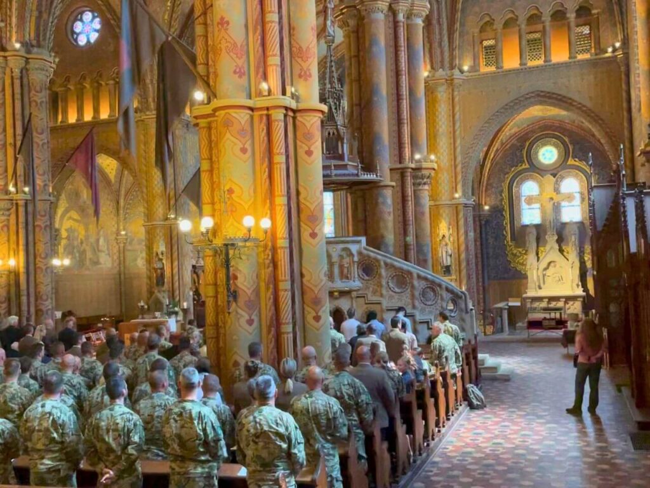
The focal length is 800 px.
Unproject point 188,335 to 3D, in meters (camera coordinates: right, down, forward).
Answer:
(-2.20, 1.47, 12.84)

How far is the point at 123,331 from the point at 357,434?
1513cm

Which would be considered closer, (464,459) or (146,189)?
(464,459)

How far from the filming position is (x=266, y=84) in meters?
11.1

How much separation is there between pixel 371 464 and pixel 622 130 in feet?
71.9

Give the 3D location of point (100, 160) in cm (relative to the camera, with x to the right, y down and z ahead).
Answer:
(-1068, -397, 3791)

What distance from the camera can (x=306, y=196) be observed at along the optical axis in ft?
37.7

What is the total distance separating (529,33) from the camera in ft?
96.1

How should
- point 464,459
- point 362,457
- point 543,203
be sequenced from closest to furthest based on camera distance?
1. point 362,457
2. point 464,459
3. point 543,203

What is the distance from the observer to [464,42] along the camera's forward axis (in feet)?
96.3

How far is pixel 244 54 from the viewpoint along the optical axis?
11.1 metres

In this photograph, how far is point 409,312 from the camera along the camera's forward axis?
19422mm

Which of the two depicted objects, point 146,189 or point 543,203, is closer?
point 146,189

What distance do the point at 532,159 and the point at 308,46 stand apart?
26290 millimetres

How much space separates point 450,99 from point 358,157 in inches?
339

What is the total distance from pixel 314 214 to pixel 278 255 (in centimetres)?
89

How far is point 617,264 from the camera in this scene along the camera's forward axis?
17984 millimetres

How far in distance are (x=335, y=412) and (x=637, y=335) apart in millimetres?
7103

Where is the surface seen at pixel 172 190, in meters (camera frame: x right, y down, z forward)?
(-5.66, -1.97, 29.55)

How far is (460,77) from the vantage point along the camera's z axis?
28688 mm

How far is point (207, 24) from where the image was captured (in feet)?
38.1

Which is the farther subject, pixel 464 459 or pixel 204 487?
pixel 464 459

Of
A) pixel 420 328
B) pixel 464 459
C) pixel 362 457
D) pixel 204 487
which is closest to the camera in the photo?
pixel 204 487
